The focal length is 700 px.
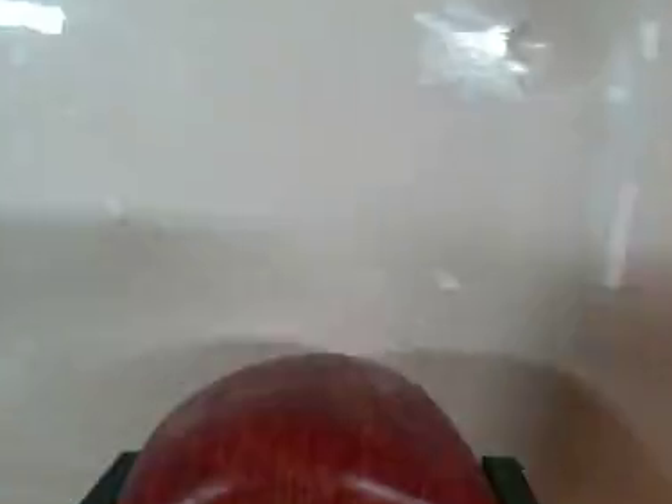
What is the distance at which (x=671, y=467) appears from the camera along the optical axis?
0.202 m

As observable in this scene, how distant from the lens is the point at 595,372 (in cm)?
20.1

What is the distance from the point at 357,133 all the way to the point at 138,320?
79 mm

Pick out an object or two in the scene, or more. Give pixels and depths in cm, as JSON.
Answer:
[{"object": "red apple", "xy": [303, 472], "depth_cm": 10.6}]

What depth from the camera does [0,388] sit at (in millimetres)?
196

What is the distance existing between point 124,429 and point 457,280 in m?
0.103

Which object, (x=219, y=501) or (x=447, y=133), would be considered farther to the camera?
(x=447, y=133)

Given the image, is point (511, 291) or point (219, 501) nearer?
point (219, 501)

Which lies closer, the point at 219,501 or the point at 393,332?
the point at 219,501

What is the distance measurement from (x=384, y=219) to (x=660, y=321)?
0.279ft

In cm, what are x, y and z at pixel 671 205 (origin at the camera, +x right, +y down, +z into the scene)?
(9.4, -1.3, 19.0)

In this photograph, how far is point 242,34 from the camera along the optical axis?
0.184 meters

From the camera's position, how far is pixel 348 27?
0.184 metres

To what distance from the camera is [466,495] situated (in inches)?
4.30

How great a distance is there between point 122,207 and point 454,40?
0.100m

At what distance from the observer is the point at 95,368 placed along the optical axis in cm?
19.6

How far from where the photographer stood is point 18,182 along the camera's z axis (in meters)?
0.188

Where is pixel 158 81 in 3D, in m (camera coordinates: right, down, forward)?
(-0.047, -0.045, 0.185)
